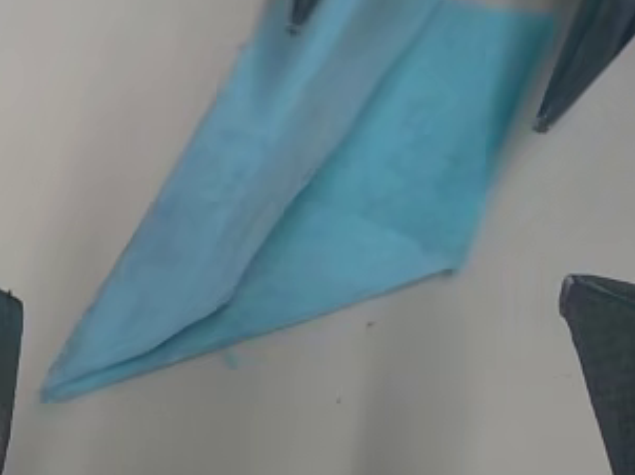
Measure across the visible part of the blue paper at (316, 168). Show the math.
True span ≈ 7.2 cm
Opposite edges: (213, 106), (463, 257)
Span in the image = sqrt((463 - 213)^2 + (257 - 106)^2) = 292 px
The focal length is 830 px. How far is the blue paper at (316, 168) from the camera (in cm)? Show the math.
Depth = focal length * true span / span in the image = 830 * 7.2 / 292 = 20.5 cm
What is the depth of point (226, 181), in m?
0.203
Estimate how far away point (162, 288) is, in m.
0.191
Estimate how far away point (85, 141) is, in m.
0.210
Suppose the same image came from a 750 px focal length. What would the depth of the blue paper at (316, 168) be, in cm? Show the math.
Depth = focal length * true span / span in the image = 750 * 7.2 / 292 = 18.5 cm
